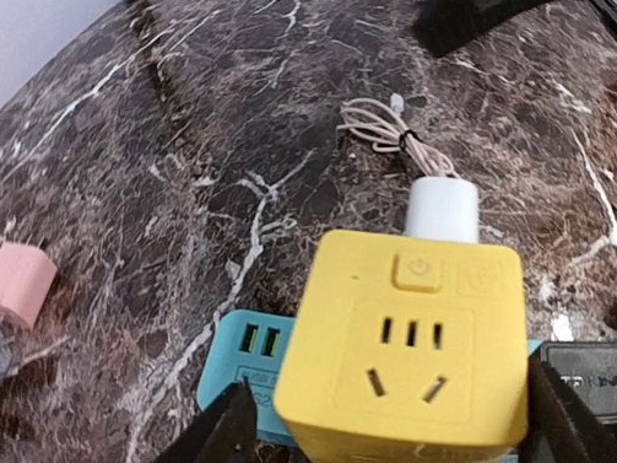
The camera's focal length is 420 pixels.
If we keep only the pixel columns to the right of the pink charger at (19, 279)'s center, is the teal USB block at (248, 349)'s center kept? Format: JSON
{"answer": "yes"}
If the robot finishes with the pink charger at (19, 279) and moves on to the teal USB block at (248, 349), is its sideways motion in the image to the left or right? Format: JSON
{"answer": "right"}
